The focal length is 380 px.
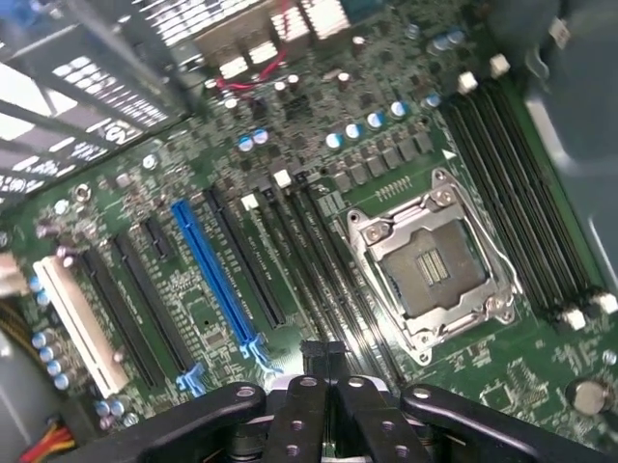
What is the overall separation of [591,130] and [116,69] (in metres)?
0.23

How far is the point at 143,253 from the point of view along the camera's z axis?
22.5 centimetres

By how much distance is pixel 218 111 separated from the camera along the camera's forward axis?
22.2 cm

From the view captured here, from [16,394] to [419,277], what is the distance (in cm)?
23.5

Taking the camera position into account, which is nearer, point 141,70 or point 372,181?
point 141,70

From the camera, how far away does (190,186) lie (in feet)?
0.73

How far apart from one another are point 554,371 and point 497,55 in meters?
0.20

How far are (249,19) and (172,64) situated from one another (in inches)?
1.82

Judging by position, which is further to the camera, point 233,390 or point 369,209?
point 369,209

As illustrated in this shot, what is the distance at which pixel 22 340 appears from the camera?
8.67 inches

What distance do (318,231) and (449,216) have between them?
76 mm

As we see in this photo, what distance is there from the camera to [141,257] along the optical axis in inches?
8.88

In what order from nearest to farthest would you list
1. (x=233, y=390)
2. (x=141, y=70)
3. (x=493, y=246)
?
1. (x=233, y=390)
2. (x=141, y=70)
3. (x=493, y=246)

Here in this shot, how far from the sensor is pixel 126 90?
161 millimetres

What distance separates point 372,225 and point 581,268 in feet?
0.42

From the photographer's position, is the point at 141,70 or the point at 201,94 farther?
the point at 201,94

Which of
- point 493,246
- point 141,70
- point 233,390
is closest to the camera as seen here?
point 233,390

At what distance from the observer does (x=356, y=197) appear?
0.738 feet

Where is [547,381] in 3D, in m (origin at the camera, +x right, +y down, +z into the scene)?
(0.148, 0.090, 0.232)

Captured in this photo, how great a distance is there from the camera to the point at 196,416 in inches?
3.44

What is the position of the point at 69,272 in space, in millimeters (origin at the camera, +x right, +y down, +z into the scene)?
(-140, 21, 221)

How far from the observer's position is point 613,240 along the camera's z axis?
0.697ft

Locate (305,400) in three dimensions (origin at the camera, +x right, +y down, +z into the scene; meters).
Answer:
(-0.001, 0.042, 0.095)
